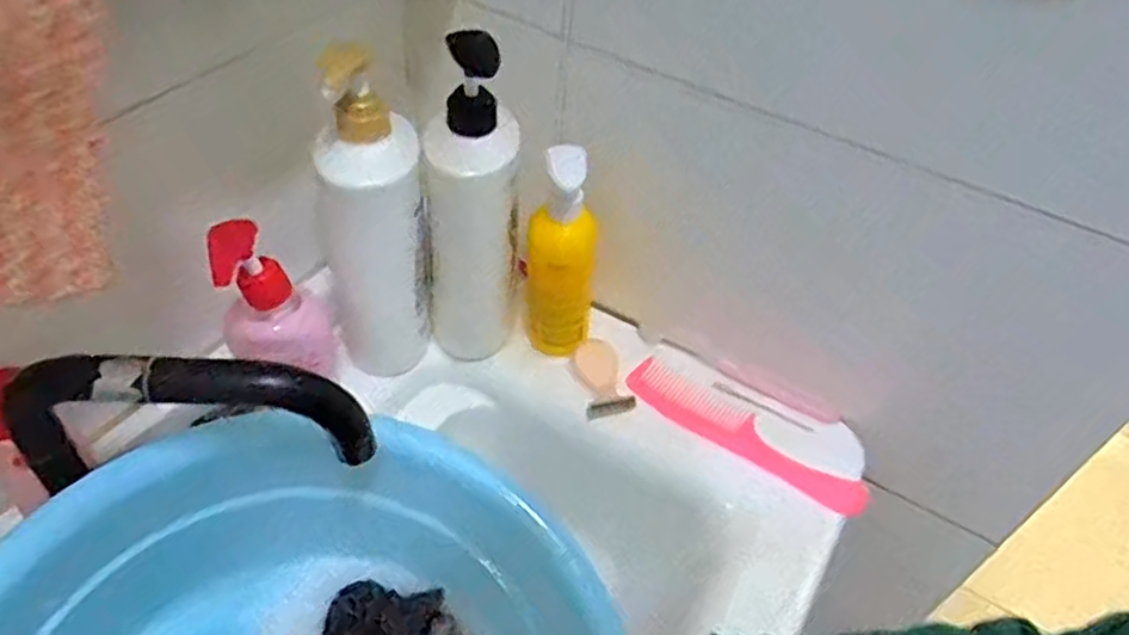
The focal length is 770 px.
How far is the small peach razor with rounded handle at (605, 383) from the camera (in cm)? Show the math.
Opposite edges: (589, 338), (614, 415)
Physical span: about 6.9 cm
Span in pixels = sqrt((614 - 589)^2 + (415 - 338)^2) = 81 px
Depth = focal length * physical span / span in pixels = 770 * 6.9 / 81 = 65.6 cm
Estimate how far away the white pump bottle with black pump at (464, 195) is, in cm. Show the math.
Opposite edges: (472, 29), (470, 361)
Physical span: about 25.1 cm
Span in pixels = sqrt((472 - 470)^2 + (361 - 29)^2) = 332 px
Depth = focal length * physical span / span in pixels = 770 * 25.1 / 332 = 58.2 cm
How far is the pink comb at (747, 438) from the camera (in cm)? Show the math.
Opposite edges: (631, 370), (865, 505)
Physical span: about 22.2 cm
Span in pixels = sqrt((865 - 631)^2 + (505 - 370)^2) = 270 px
Depth = focal length * physical span / span in pixels = 770 * 22.2 / 270 = 63.3 cm
